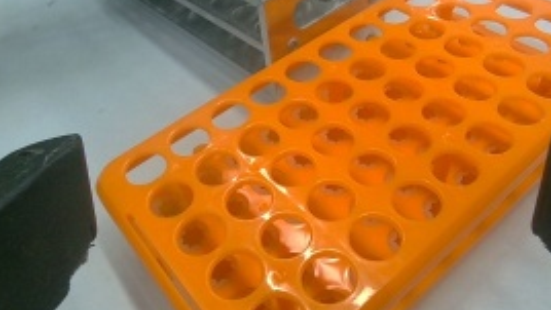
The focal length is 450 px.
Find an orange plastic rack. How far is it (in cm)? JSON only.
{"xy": [305, 202], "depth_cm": 17.1}
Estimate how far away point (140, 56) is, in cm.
33.6
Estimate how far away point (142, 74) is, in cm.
32.1
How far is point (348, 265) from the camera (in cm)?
15.3
